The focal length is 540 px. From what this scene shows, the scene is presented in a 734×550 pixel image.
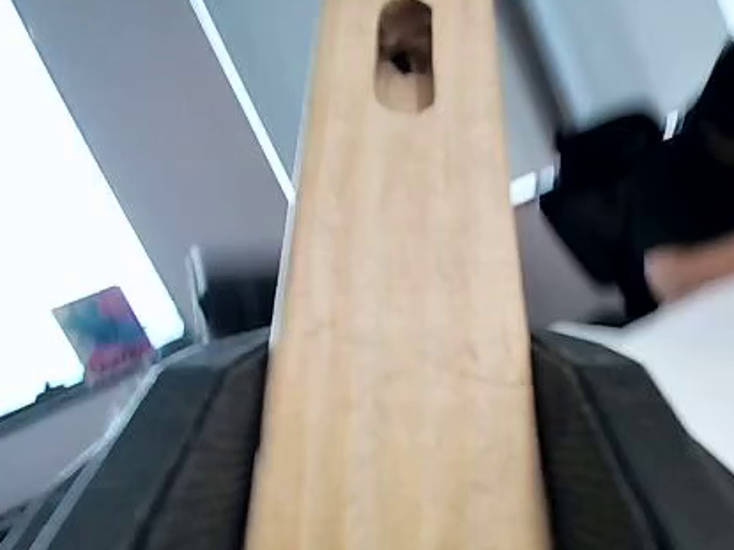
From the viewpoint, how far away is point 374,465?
6.7cm

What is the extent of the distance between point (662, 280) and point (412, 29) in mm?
954

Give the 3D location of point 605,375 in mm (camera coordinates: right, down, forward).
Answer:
(30, 13, 66)

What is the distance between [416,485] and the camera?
66mm

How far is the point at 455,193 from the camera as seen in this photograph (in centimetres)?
8.7

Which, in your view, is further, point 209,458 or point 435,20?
point 435,20

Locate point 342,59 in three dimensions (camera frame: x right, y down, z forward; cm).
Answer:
(-0.4, -3.7, 9.8)

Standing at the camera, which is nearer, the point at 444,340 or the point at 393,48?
the point at 444,340

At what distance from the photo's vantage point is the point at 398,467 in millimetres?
67

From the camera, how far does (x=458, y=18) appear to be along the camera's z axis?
9.9 centimetres

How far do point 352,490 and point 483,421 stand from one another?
0.76 inches

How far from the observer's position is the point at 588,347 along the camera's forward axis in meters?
0.076

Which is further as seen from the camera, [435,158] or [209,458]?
[435,158]

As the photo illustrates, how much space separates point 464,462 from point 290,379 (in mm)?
26

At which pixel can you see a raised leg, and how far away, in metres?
(402,320), 0.077 metres

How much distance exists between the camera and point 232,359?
73 mm

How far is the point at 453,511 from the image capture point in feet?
0.211
